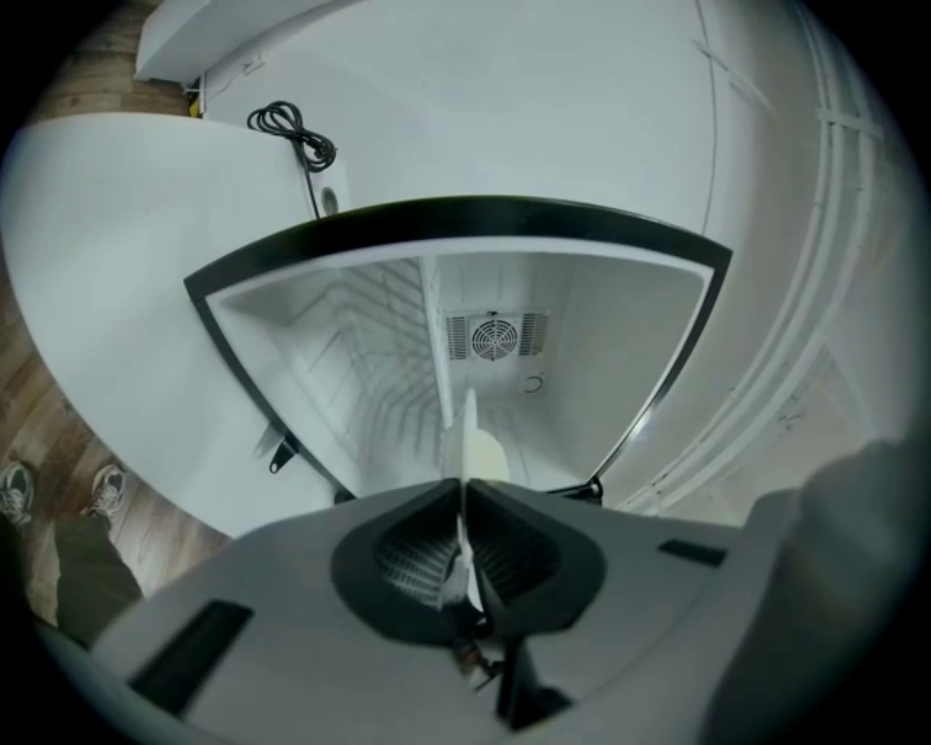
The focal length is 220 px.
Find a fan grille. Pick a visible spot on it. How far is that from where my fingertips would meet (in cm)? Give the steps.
Where the fingertips would meet: at (479, 471), depth ~ 11.0 cm
Fan grille: at (496, 338), depth ~ 37.6 cm
Forward = object depth - fingertip depth = 37.6 - 11.0 = 26.6 cm
Right of the fingertips ~ 4.8 cm
Down from the fingertips ~ -10.9 cm
Total distance = sqrt(forward**2 + right**2 + down**2) = sqrt(26.6**2 + 4.8**2 + (-10.9)**2) = 29.1 cm
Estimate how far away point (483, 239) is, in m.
0.108
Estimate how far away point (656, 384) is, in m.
0.193
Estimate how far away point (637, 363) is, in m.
0.217
